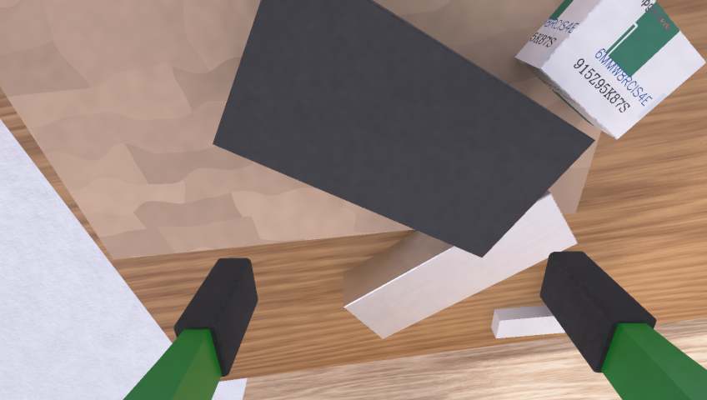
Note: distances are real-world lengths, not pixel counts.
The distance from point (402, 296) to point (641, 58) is 25.6 cm.
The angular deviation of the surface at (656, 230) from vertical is 90°.
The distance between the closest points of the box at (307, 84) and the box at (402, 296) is 1.2 cm.
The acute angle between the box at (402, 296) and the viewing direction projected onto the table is 55°.
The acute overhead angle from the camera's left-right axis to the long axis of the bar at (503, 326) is 5°.
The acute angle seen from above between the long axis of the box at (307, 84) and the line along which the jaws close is 30°.
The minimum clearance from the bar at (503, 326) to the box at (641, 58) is 23.5 cm.
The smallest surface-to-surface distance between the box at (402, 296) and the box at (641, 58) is 5.7 cm.
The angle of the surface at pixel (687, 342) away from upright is 0°.
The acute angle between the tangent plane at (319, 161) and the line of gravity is 90°.
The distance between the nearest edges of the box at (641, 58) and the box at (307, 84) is 1.4 cm.
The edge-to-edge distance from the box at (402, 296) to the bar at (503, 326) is 10.0 cm.
